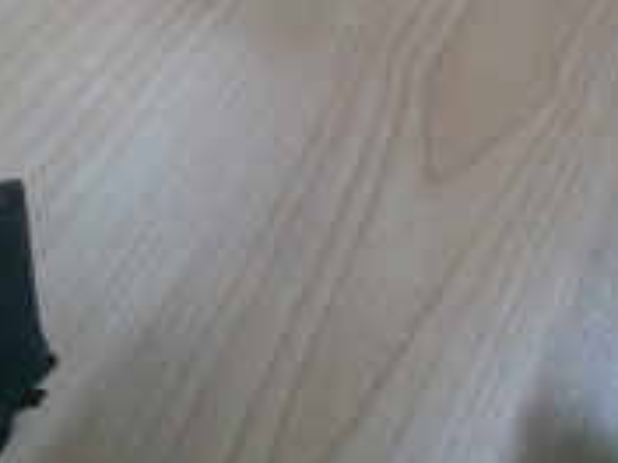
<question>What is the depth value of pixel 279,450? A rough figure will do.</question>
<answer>106 millimetres</answer>
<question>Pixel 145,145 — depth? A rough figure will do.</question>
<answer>131 millimetres</answer>
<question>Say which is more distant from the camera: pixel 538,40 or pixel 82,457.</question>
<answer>pixel 538,40</answer>
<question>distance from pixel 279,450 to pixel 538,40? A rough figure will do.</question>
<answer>96 millimetres</answer>
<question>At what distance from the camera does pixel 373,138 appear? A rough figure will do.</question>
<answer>135 millimetres</answer>
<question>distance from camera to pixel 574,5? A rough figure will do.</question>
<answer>157 millimetres</answer>
